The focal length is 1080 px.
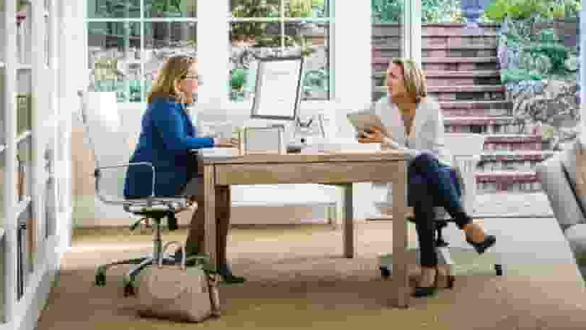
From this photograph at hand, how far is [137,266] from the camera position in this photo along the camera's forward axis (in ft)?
17.0

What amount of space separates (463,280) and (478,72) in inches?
232

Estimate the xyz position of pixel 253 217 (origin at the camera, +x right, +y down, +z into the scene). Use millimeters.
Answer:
(-275, 364, 7482)

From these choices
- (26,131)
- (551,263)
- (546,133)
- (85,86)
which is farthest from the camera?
(546,133)

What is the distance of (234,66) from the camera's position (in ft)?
24.7

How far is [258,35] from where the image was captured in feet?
24.8

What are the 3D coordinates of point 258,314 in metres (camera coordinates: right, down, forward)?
(-0.14, 0.63, 4.55)

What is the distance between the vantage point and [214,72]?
7.44 m

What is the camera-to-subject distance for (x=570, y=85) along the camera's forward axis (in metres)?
10.4

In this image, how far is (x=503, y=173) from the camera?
958 cm

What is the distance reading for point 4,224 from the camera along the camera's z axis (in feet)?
12.3

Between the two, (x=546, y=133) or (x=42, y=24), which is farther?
(x=546, y=133)

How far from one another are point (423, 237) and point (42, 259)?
1749mm

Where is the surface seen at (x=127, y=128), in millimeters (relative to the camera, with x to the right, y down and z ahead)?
(-1116, -249, 7315)

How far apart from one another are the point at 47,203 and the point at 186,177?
0.80m

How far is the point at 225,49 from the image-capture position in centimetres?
745

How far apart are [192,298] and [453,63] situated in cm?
685

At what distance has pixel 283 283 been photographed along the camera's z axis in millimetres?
5279

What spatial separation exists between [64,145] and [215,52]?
1342mm

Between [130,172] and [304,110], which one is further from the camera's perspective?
[304,110]

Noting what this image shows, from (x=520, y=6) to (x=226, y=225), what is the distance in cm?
620

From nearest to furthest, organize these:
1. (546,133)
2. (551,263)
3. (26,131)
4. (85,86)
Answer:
(26,131)
(551,263)
(85,86)
(546,133)

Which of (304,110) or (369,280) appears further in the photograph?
(304,110)
